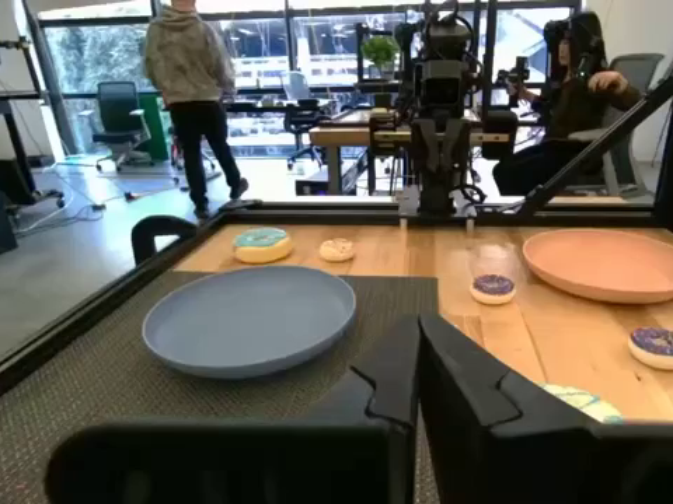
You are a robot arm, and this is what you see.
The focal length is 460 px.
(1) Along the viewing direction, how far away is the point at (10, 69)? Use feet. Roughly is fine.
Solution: 15 ft
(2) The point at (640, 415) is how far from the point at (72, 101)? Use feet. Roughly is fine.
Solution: 19 ft
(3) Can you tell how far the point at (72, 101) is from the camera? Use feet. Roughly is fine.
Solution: 17 ft
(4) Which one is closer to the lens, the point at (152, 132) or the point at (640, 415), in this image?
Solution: the point at (640, 415)
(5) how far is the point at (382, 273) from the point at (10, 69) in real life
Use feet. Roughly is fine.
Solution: 17 ft
